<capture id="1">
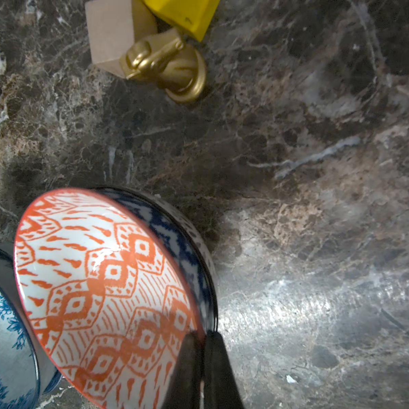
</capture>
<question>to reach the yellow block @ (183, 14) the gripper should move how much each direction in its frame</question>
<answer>Left: 10 mm; up: 122 mm; forward: 97 mm.</answer>
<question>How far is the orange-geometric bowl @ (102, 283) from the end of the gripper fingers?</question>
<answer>Around 84 mm.</answer>
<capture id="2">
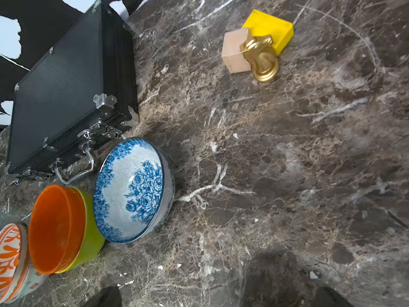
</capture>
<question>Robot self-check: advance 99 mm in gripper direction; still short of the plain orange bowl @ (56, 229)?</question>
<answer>Yes.</answer>
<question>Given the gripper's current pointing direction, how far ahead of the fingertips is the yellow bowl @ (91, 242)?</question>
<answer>Around 143 mm.</answer>
